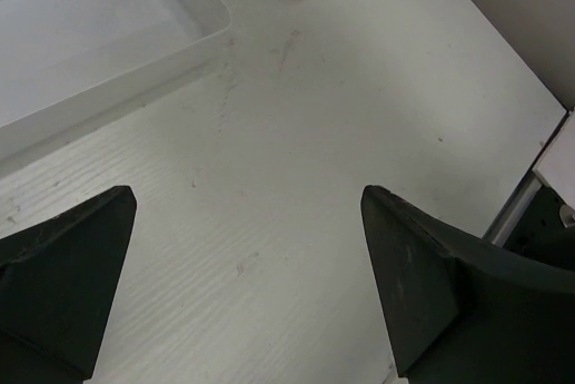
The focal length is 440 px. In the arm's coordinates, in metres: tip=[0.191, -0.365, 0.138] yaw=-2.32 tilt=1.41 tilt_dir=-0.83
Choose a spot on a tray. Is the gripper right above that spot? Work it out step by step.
Tray: at (59, 5)
Going straight down, the gripper lands at: (161, 273)
Offset right in the picture ≈ -0.090 m
Offset up in the picture ≈ 0.169 m
Picture right, in the arm's axes = (cos(yaw), sin(yaw)) = (cos(-2.32), sin(-2.32)) = (-0.681, -0.732)
Picture up, in the arm's axes = (-sin(yaw), cos(yaw)) = (0.732, -0.681)
Move = offset right × picture right + offset up × picture up = -0.090 × (-0.681, -0.732) + 0.169 × (0.732, -0.681) = (0.185, -0.049) m
Target = tip + move = (0.191, -0.365) + (0.185, -0.049) = (0.376, -0.414) m
Distance to move = √(0.185² + (-0.049)²) = 0.191 m
Lined up (within 0.02 m)? 0.191 ≥ 0.02, so no
